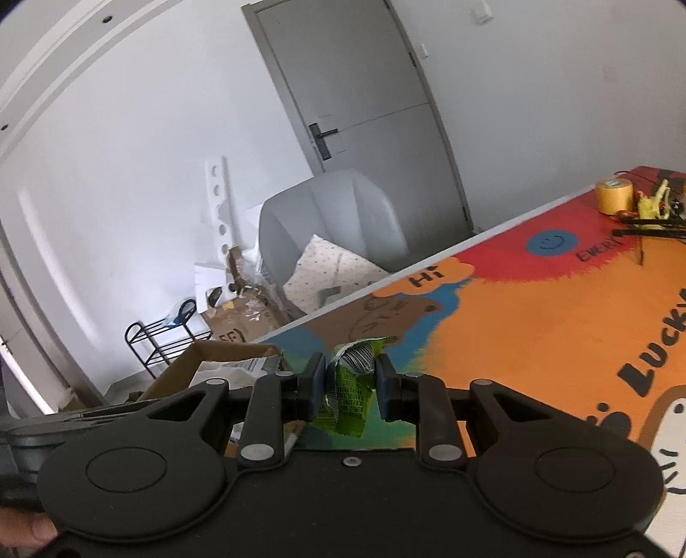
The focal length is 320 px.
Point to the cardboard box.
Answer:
(215, 365)

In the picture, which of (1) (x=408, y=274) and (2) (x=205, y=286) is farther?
(2) (x=205, y=286)

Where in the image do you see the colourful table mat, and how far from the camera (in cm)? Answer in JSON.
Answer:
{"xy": [536, 326], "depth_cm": 32.2}

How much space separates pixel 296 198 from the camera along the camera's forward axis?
43.97 inches

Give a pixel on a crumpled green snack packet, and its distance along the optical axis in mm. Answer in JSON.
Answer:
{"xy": [350, 397], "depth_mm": 122}

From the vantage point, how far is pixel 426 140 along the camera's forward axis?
1868 millimetres

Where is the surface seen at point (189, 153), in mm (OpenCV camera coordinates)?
(-992, -789, 1658)

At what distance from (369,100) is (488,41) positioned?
2.914ft

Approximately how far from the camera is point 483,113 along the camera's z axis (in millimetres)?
1341

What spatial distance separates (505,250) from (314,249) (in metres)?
0.700

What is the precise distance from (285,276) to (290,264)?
4.7 cm

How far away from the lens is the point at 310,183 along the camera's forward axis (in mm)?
1135

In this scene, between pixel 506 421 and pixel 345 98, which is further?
pixel 345 98

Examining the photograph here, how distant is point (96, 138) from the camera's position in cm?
146.0

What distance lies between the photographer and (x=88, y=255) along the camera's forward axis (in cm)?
173.6

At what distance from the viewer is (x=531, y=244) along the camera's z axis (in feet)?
1.563

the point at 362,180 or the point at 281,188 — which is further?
the point at 281,188

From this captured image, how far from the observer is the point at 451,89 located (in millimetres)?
1492

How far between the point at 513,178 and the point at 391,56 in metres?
1.082

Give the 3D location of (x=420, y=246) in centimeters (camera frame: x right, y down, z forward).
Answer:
(46.3, -25.2, 214.5)
